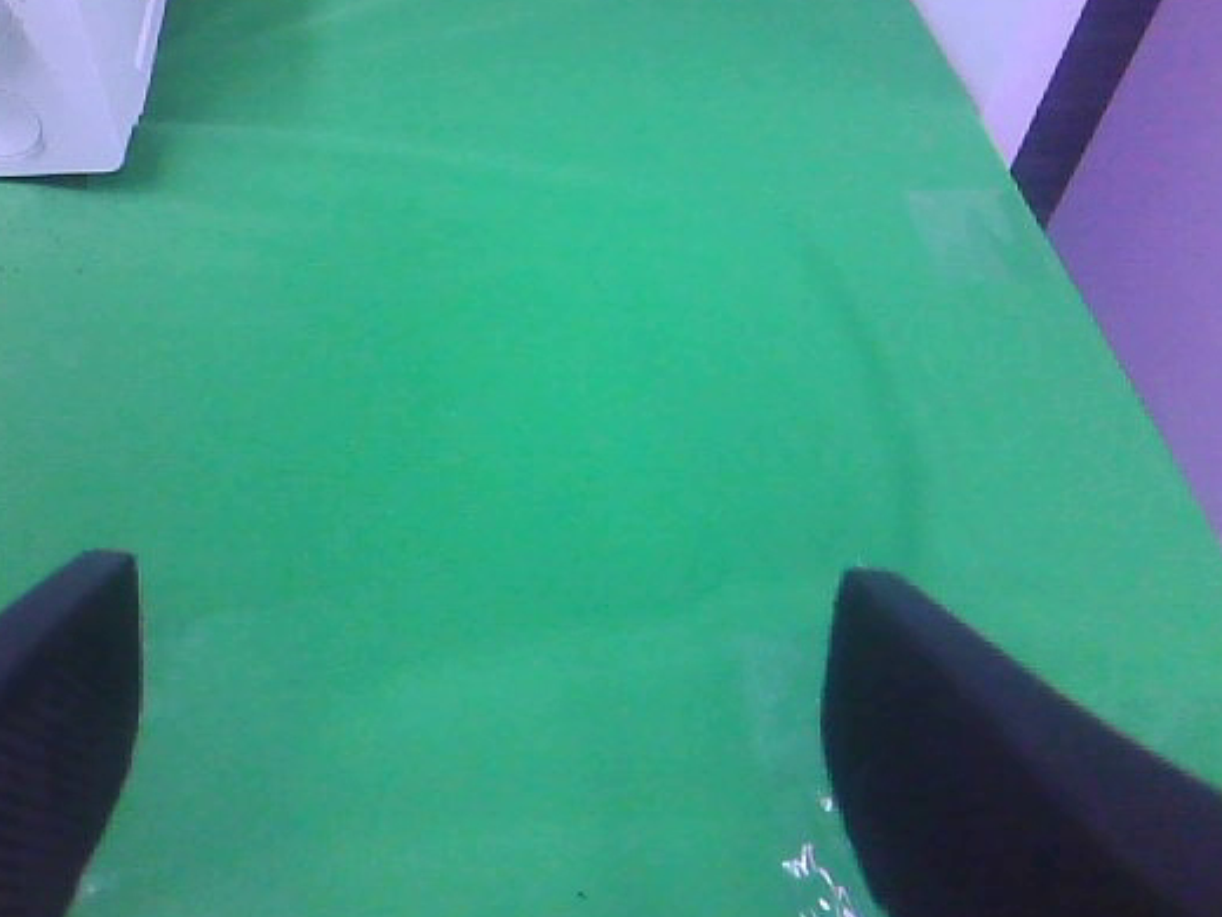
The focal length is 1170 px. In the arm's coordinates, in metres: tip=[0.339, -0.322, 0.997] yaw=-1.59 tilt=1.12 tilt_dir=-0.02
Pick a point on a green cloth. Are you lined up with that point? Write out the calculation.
Green cloth: pixel (560, 283)
Where the gripper would land if it went straight down: below the picture
Error right in the picture ≈ 0.035 m
Error up in the picture ≈ 0.285 m
Picture right, in the arm's axes = (cos(yaw), sin(yaw)) = (cos(-1.59), sin(-1.59)) = (-0.019, -1.000)
Picture up, in the arm's axes = (-sin(yaw), cos(yaw)) = (1.000, -0.019)
Move = error right * picture right + error up * picture up = 0.035 * (-0.019, -1.000) + 0.285 * (1.000, -0.019) = (0.284, -0.040) m
New position = tip + move = (0.339, -0.322) + (0.284, -0.040) = (0.623, -0.362) m
Length of the move = sqrt(0.284^2 + (-0.040)^2) = 0.287 m
Lined up (within 0.02 m)? 0.287 >= 0.02, so no
